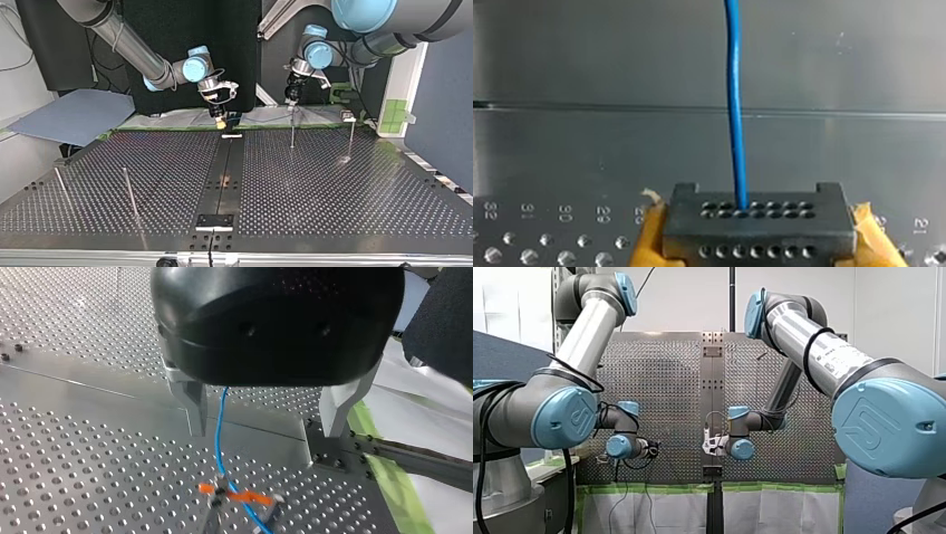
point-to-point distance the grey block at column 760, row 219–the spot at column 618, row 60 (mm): 163
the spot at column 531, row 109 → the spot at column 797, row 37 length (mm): 136
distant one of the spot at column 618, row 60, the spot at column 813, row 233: spot at column 618, row 60
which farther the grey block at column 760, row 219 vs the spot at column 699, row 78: spot at column 699, row 78
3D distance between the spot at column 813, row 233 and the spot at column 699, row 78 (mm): 155
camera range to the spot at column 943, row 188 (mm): 255
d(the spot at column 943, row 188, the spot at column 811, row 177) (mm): 63
